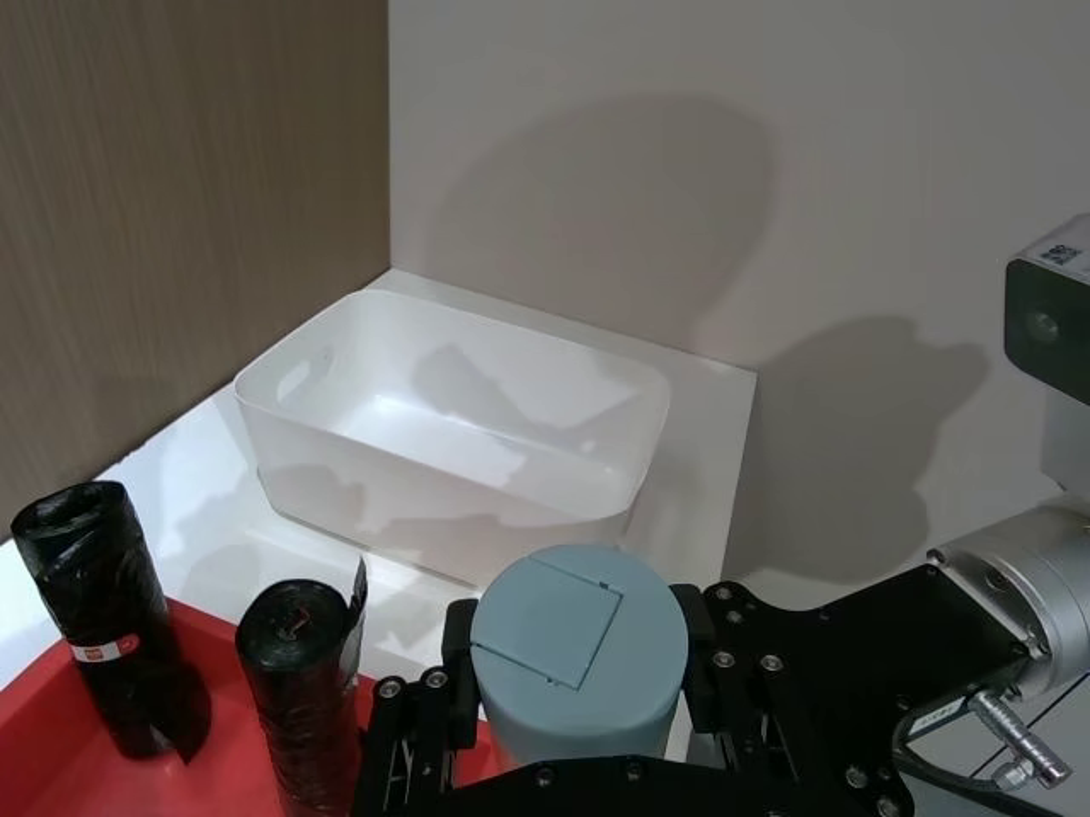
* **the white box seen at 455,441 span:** 0.33 meters.
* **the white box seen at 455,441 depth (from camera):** 0.64 meters.
